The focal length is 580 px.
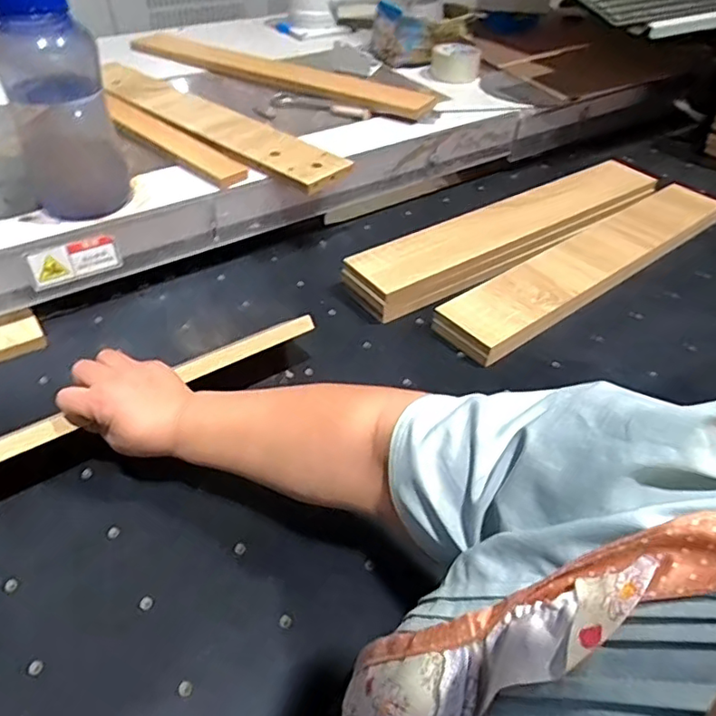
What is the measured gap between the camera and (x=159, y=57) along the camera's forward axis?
1.11 m

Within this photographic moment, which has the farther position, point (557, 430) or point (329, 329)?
point (329, 329)

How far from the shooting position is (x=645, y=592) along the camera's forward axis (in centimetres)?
20.6

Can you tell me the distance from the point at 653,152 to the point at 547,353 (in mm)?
680

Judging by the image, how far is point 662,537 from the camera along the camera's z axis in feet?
0.68

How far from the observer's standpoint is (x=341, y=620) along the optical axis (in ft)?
1.48

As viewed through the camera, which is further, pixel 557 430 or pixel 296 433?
pixel 296 433

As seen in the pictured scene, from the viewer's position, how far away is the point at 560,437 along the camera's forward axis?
24.9 cm

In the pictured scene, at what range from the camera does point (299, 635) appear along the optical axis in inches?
17.39

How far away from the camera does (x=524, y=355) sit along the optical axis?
2.310 ft

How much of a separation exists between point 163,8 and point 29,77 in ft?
7.05

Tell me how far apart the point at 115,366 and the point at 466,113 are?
787 mm

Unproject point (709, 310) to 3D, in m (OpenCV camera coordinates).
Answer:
(0.466, -0.063, 0.769)

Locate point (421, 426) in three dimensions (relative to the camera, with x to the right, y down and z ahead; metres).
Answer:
(0.040, 0.043, 0.366)

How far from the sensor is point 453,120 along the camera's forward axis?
1.01m

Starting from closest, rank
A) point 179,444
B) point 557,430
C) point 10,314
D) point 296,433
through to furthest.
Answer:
1. point 557,430
2. point 296,433
3. point 179,444
4. point 10,314

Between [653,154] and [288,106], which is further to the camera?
[653,154]

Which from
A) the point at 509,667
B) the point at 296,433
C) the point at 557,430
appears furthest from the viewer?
the point at 296,433

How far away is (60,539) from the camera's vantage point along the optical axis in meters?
0.49

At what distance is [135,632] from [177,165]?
1.872ft

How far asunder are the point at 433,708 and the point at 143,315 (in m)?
0.59

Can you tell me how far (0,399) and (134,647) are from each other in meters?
0.33

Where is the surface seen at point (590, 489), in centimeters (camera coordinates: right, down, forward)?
(9.1, 5.2, 22.8)
